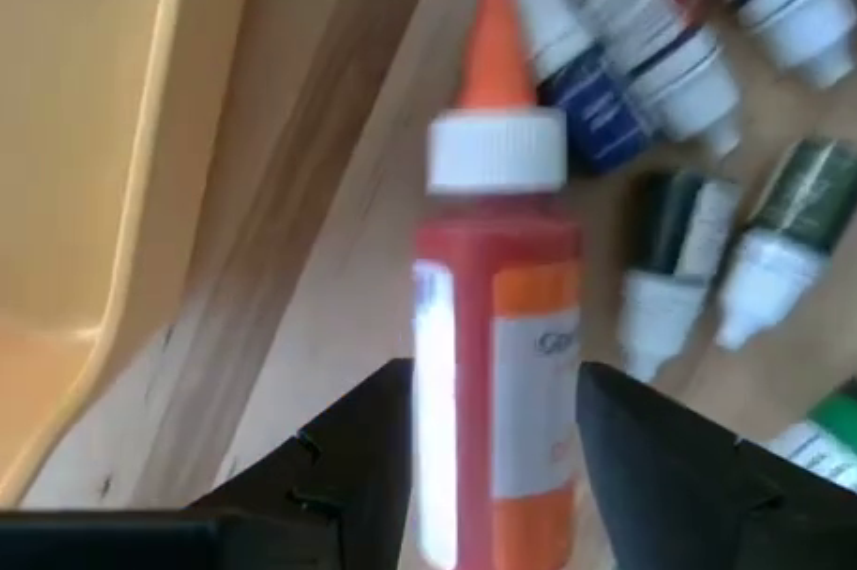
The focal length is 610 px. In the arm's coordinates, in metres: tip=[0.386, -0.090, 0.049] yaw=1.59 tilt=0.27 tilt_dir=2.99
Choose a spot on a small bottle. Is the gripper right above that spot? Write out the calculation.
Small bottle: pixel (827, 171)
Where the gripper would land: (506, 392)
Gap right in the picture ≈ 0.070 m
Gap up in the picture ≈ 0.041 m
Picture right, in the arm's axes = (cos(yaw), sin(yaw)) = (cos(1.59), sin(1.59)) = (-0.019, 1.000)
Picture up, in the arm's axes = (-sin(yaw), cos(yaw)) = (-1.000, -0.019)
Move = gap right × picture right + gap up × picture up = 0.070 × (-0.019, 1.000) + 0.041 × (-1.000, -0.019) = (-0.042, 0.069) m
New position = tip + move = (0.386, -0.090) + (-0.042, 0.069) = (0.344, -0.021) m
Distance to move = √((-0.042)² + 0.069²) = 0.081 m
Lined up (within 0.02 m)? 0.081 ≥ 0.02, so no
